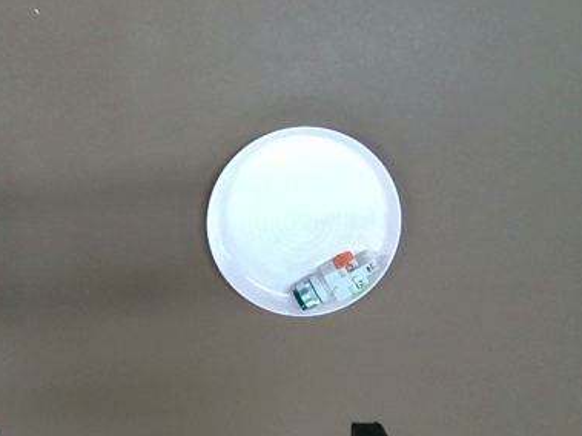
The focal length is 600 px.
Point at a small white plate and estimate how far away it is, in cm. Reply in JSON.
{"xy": [306, 194], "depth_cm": 57.7}
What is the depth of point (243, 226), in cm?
58.3
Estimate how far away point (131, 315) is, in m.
0.61
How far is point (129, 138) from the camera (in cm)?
57.7
